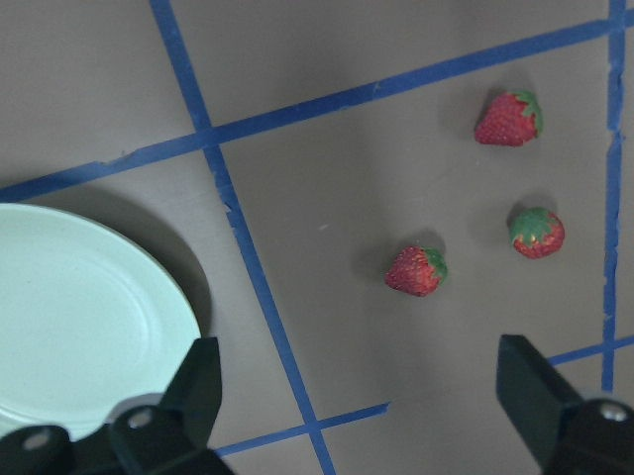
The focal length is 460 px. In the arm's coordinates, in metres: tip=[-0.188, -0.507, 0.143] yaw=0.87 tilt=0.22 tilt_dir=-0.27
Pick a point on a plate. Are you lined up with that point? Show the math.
Plate: at (100, 331)
Where the gripper would land: (326, 210)
Gap right in the image: about -0.149 m
Gap up in the image: about -0.072 m
Image right, in the arm's axes = (cos(yaw), sin(yaw)) = (cos(0.87), sin(0.87)) = (0.645, 0.764)
Image up, in the arm's axes = (-sin(yaw), cos(yaw)) = (-0.764, 0.645)
Move = gap right * image right + gap up * image up = -0.149 * (0.645, 0.764) + (-0.072) * (-0.764, 0.645) = (-0.041, -0.160) m
New position = tip + move = (-0.188, -0.507) + (-0.041, -0.160) = (-0.229, -0.667) m
Distance to move = sqrt((-0.041)^2 + (-0.160)^2) = 0.165 m
Lined up (within 0.02 m)? 0.165 >= 0.02, so no
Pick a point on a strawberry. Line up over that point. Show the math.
Strawberry: at (511, 123)
Where the gripper would land: (326, 210)
Gap right in the image: about 0.098 m
Gap up in the image: about 0.054 m
Image right, in the arm's axes = (cos(yaw), sin(yaw)) = (cos(0.87), sin(0.87)) = (0.645, 0.764)
Image up, in the arm's axes = (-sin(yaw), cos(yaw)) = (-0.764, 0.645)
Move = gap right * image right + gap up * image up = 0.098 * (0.645, 0.764) + 0.054 * (-0.764, 0.645) = (0.022, 0.110) m
New position = tip + move = (-0.188, -0.507) + (0.022, 0.110) = (-0.166, -0.397) m
Distance to move = sqrt(0.022^2 + 0.110^2) = 0.112 m
Lined up to begin with (within 0.02 m)? 0.112 >= 0.02, so no
